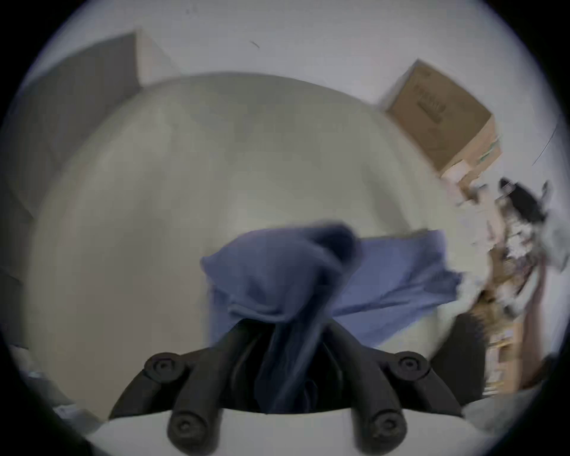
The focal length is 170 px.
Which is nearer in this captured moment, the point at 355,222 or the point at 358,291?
the point at 358,291

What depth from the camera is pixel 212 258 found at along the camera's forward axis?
17.9 cm

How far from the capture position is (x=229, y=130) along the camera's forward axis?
297mm

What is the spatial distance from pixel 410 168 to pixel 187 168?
64.3 centimetres

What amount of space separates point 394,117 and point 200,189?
1.23m

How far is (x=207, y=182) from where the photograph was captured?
8.92 inches

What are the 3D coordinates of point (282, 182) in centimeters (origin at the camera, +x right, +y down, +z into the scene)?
(-0.4, -7.3, 26.0)

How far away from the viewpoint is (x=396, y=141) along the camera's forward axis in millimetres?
556

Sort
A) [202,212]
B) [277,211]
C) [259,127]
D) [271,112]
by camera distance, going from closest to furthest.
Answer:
1. [202,212]
2. [277,211]
3. [259,127]
4. [271,112]

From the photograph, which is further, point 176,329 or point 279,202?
point 279,202

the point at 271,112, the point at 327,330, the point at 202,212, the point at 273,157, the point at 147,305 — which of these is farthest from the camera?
the point at 271,112

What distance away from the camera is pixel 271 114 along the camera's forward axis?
369 mm

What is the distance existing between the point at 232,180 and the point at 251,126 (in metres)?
0.17

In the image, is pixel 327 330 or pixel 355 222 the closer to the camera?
pixel 327 330

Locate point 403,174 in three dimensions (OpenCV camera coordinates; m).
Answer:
(0.358, -0.163, 0.412)

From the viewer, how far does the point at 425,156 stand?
0.65 meters

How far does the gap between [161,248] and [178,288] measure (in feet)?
0.18

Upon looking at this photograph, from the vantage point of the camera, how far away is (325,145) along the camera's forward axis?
34.7 cm

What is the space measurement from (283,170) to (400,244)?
0.828 ft

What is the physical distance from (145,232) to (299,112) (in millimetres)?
475

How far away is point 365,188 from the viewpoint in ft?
1.03

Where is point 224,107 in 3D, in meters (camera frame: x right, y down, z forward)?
(-0.157, -0.314, 0.346)

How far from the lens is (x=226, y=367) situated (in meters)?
0.04
